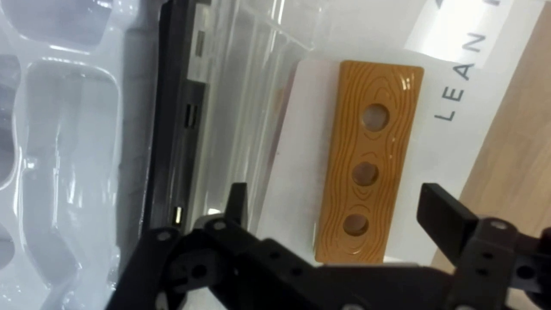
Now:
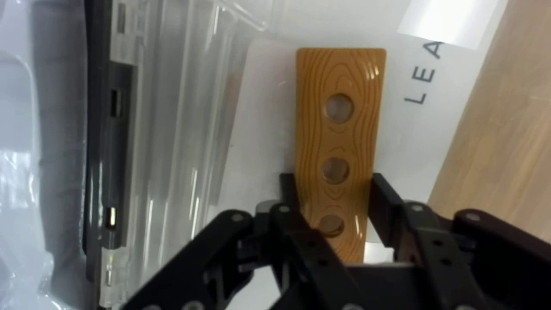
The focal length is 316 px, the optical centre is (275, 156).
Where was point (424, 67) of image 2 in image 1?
[453, 87]
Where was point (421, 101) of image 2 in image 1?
[450, 118]
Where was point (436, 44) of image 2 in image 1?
[465, 67]
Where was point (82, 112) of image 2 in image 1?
[150, 122]
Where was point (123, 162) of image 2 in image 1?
[191, 167]
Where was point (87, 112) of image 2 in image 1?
[153, 122]
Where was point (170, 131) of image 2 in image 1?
[225, 140]
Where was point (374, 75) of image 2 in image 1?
[411, 90]
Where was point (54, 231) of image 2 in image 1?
[122, 227]
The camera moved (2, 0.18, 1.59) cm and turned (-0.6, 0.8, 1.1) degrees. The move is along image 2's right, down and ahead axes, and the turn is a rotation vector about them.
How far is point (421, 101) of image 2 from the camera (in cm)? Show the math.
In image 1: (450, 118)
Lens distortion: small
With the camera's turn undone = (450, 118) rotated by (0.6, -0.8, -1.1) degrees = (444, 112)
Shift in x = 444 - 421 = 23 px
Pixels from centre = 444 - 275 = 169 px
Depth = (focal length * move right - pixels from centre * move ahead) / shift = (316 * 2 - 169 * 1.59) / 23 = (632 - 268.71) / 23 = 363.29 / 23 = 15.8 cm
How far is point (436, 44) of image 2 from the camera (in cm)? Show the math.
In image 1: (465, 67)
Lens distortion: small
With the camera's turn undone = (465, 67) rotated by (0.6, -0.8, -1.1) degrees = (458, 61)
Shift in x = 458 - 436 = 22 px
Pixels from centre = 458 - 275 = 183 px
Depth = (focal length * move right - pixels from centre * move ahead) / shift = (316 * 2 - 183 * 1.59) / 22 = (632 - 290.97) / 22 = 341.03 / 22 = 15.5 cm
